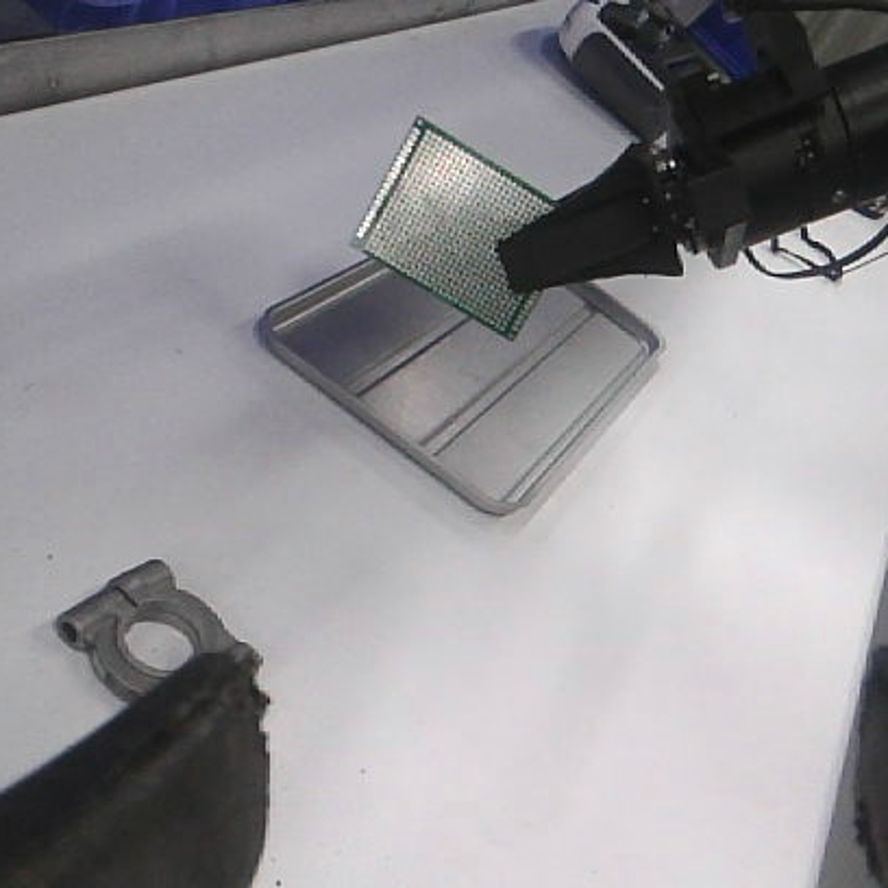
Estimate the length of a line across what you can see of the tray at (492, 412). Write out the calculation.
Physical size ≈ 14.7 cm
Edges: (359, 263), (589, 436)
Size in the image = sqrt((589 - 359)^2 + (436 - 263)^2) = 288 px
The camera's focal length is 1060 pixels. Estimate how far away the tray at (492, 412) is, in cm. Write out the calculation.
Depth = focal length * physical size / size in the image = 1060 * 14.7 / 288 = 54.1 cm
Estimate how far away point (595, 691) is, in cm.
43.1
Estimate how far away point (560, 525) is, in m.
0.495
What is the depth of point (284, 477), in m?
0.428
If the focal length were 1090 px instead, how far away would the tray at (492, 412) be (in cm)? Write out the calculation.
Depth = focal length * physical size / size in the image = 1090 * 14.7 / 288 = 55.6 cm
